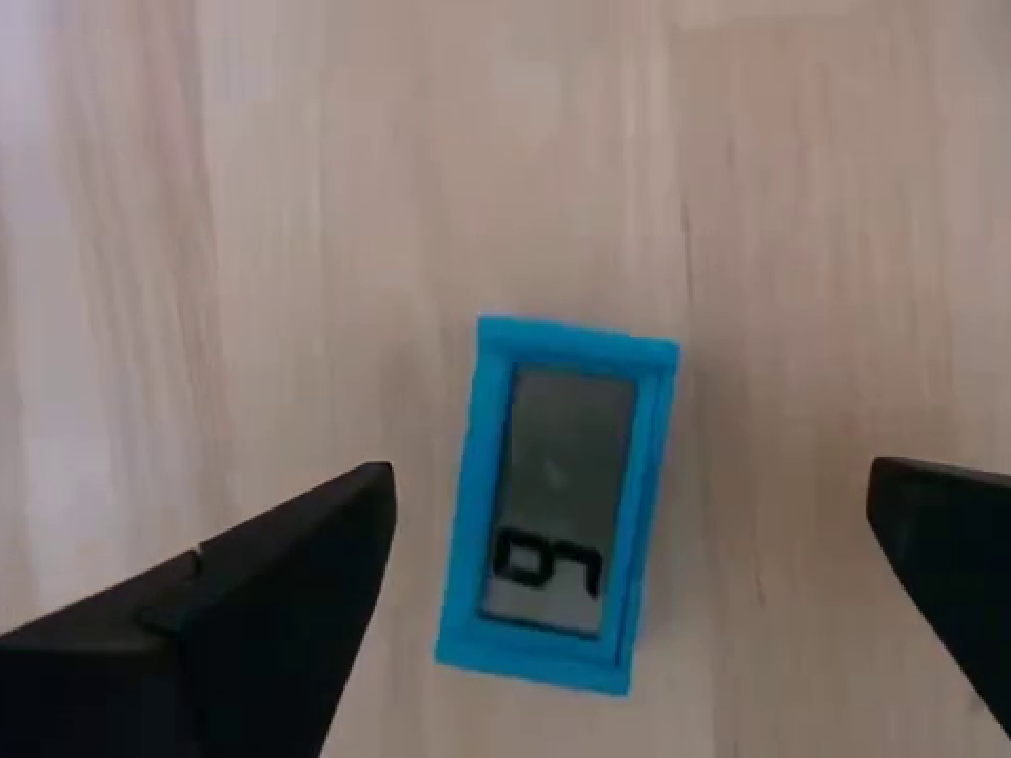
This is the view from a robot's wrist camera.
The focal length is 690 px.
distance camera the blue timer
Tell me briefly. From the lens, the blue timer is about 4.9in away.
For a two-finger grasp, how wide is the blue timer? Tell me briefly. The blue timer is roughly 1.4in across.
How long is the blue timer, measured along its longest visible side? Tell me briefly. The estimate for the length of the blue timer is 2.5in.
